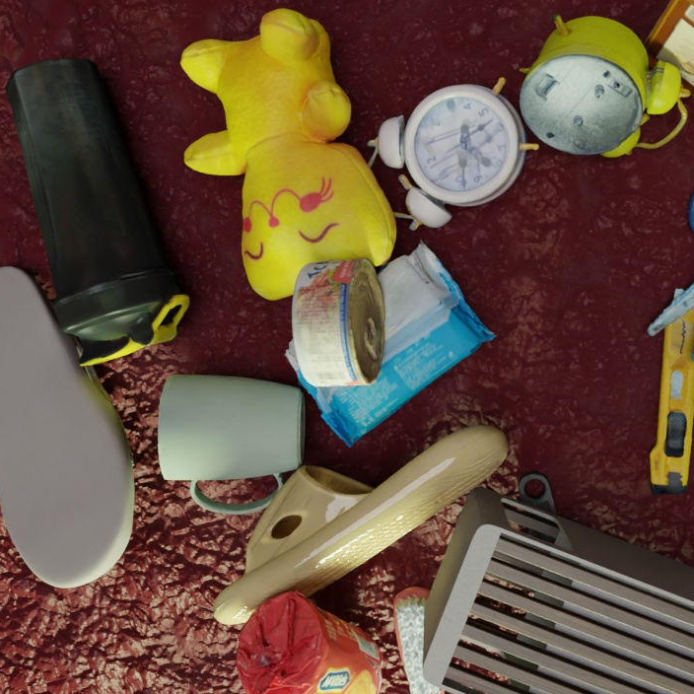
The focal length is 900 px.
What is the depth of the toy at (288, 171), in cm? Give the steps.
Edge pixels: (198, 40), (292, 294)
True size across the view ≈ 19.7 cm
Size in pixels = √((292 − 198)² + (294 − 40)²) = 271 px
Distance = focal length × true size / size in pixels = 900 × 19.7 / 271 = 65.4 cm
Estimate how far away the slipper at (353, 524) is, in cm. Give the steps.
Edge pixels: (217, 618), (505, 435)
True size across the view ≈ 26.2 cm
Size in pixels = √((505 − 217)² + (618 − 435)²) = 341 px
Distance = focal length × true size / size in pixels = 900 × 26.2 / 341 = 69.1 cm
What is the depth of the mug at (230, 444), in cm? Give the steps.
Edge pixels: (157, 445), (303, 444)
True size across the view ≈ 11.4 cm
Size in pixels = √((303 − 157)² + (445 − 444)²) = 146 px
Distance = focal length × true size / size in pixels = 900 × 11.4 / 146 = 70.3 cm
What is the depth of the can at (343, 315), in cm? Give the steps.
Edge pixels: (338, 261), (338, 386)
True size across the view ≈ 8.5 cm
Size in pixels = 386 − 261 = 125 px
Distance = focal length × true size / size in pixels = 900 × 8.5 / 125 = 61.2 cm
